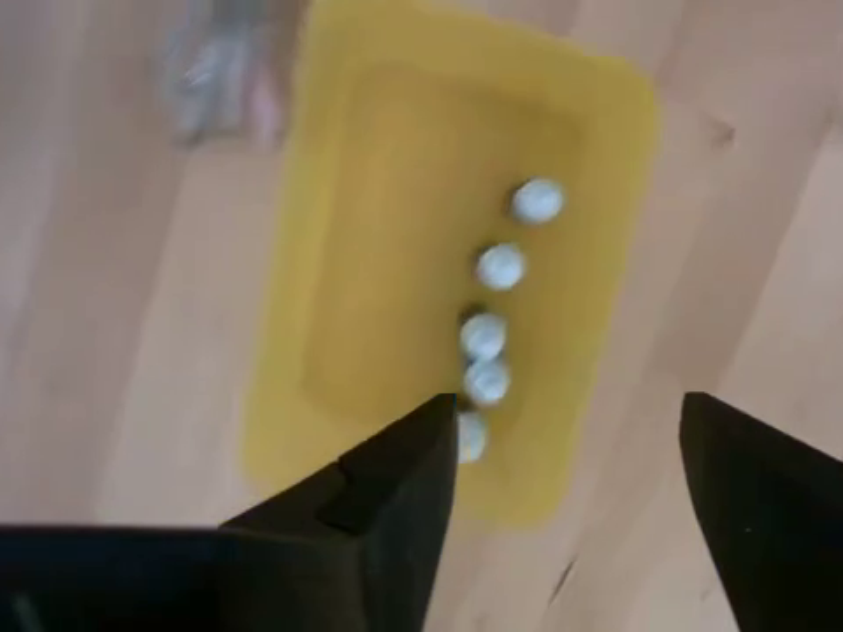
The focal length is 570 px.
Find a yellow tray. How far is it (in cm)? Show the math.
Pixel: (453, 104)
Edge pixels: (277, 237), (614, 286)
Span in the image = sqrt((614 - 277)^2 + (286 - 237)^2) = 341 px
Real span ≈ 16.1 cm
Depth = focal length * real span / span in the image = 570 * 16.1 / 341 = 26.9 cm
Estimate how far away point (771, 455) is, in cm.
7.7
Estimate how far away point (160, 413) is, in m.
0.256
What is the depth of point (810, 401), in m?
0.319
